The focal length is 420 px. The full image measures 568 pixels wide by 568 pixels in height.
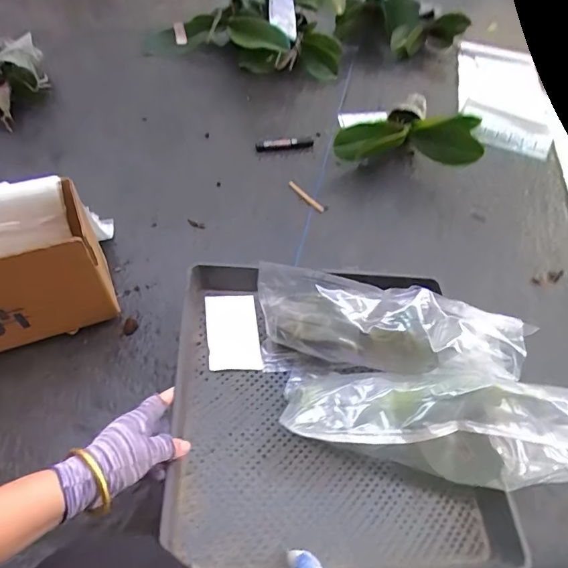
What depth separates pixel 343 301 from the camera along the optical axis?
587 millimetres

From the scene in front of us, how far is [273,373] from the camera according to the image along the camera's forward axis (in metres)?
0.612

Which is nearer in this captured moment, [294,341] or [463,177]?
[294,341]

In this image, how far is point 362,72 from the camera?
3.356 feet

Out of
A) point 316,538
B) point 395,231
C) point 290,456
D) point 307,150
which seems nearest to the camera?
point 316,538

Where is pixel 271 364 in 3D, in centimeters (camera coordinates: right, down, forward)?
(-1.8, 11.7, 61.9)

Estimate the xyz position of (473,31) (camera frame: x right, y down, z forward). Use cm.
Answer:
(52.1, -69.6, 116.1)

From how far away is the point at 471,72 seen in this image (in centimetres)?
106.4

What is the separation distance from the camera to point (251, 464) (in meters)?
0.525

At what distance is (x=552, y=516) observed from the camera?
557mm

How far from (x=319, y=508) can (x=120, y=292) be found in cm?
45.2

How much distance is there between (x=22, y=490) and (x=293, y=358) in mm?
366

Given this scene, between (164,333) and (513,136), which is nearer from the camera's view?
(164,333)

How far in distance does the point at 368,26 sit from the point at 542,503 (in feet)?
3.575

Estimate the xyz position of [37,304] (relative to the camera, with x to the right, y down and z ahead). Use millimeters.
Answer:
(-341, 28, 585)

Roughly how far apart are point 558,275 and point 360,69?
653mm

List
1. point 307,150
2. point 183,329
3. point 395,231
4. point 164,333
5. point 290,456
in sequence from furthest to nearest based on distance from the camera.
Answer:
point 307,150
point 395,231
point 164,333
point 183,329
point 290,456

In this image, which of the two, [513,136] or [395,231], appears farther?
[513,136]

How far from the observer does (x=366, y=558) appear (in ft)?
1.625

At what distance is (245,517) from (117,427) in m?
0.184

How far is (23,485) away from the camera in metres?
0.364

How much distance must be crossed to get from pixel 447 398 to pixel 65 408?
0.523 m

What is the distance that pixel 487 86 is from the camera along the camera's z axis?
1.057m
